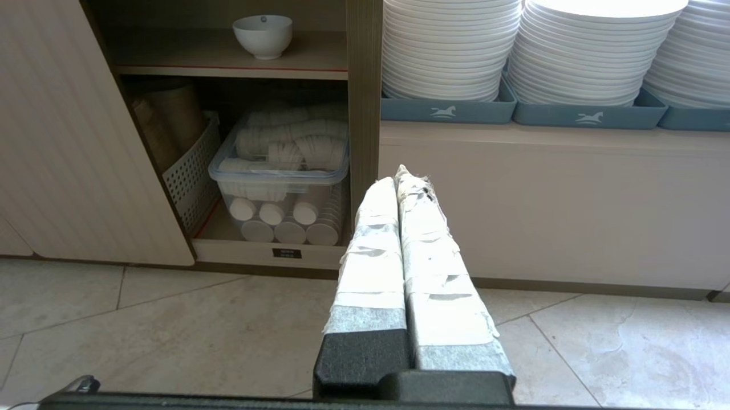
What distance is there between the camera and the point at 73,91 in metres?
0.627

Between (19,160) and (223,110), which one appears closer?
(19,160)

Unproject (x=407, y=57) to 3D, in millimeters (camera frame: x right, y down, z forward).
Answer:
(74, -270, 658)

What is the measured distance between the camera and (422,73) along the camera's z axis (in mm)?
662

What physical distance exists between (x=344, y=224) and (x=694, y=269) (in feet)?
2.698

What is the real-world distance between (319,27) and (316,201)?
43.7 centimetres

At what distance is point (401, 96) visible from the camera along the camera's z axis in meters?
0.704

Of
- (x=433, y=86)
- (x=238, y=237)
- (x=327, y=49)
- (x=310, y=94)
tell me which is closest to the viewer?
(x=433, y=86)

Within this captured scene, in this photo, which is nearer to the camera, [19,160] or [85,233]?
[19,160]

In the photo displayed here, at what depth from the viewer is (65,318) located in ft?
2.821

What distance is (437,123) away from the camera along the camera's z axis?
69.6 cm

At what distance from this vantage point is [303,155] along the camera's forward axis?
2.877 feet

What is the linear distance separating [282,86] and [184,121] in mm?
316

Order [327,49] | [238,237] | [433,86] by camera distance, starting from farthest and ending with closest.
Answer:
[238,237] > [327,49] > [433,86]

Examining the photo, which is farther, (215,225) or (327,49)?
(215,225)

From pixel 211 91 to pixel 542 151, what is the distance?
0.930 meters

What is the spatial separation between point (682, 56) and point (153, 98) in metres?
1.086

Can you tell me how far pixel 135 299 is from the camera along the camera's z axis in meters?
0.900

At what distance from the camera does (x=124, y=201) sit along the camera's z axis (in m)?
0.789

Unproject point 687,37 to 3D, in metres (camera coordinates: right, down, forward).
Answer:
(0.571, -0.302, 0.644)

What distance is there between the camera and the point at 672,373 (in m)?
0.766

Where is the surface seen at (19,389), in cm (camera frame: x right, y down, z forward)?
(-70.5, 37.0, 74.1)

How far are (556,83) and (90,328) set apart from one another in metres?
1.121
